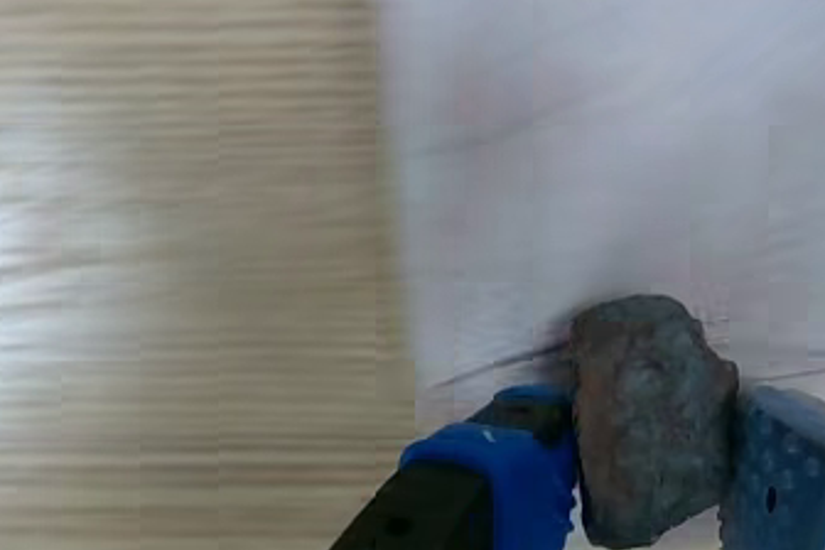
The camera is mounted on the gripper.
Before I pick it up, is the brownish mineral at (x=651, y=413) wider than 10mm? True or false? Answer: True.
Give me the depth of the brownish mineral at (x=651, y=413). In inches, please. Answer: 5.1in.
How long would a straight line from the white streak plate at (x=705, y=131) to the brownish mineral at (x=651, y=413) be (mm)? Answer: 41mm.
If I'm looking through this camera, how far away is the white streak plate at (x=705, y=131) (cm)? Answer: 10.1cm.
